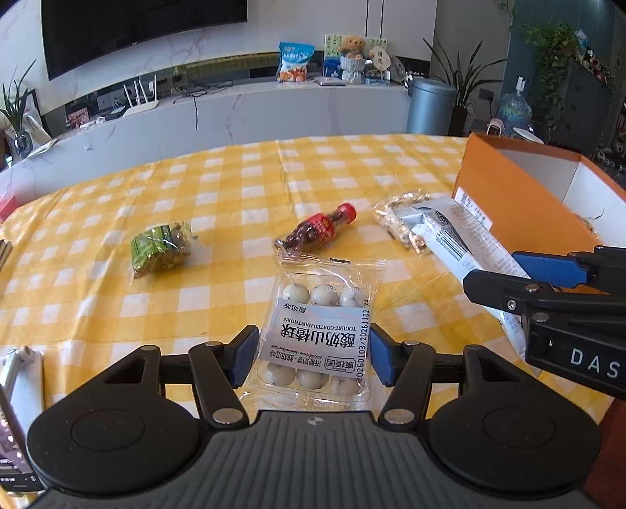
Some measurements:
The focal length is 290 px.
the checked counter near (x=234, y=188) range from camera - 14.8 inches.
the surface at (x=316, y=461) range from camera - 1.9 inches.
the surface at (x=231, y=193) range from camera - 14.3 inches.
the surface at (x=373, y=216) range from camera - 13.1 inches.
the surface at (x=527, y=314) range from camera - 3.8 inches.
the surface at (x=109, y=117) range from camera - 45.0 inches.
